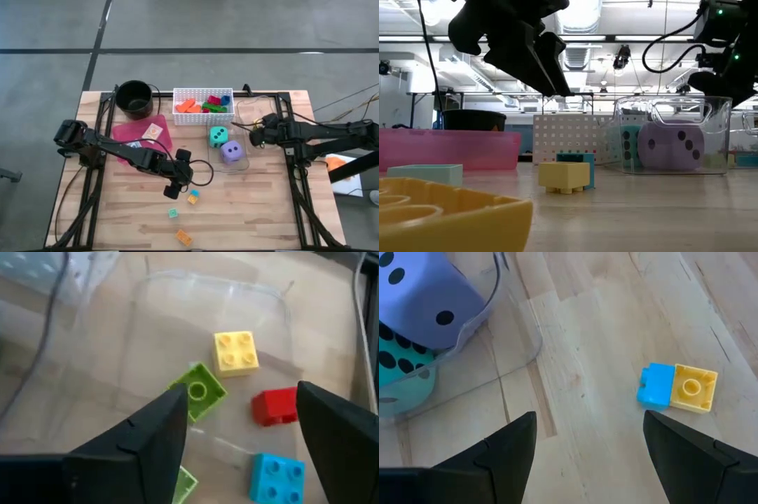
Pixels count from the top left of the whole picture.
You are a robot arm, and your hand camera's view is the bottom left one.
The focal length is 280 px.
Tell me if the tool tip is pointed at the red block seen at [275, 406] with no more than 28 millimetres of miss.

No

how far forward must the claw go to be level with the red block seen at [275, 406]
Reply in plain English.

The fingertips would draw even with the red block seen at [275, 406] after a forward move of 0.087 metres.

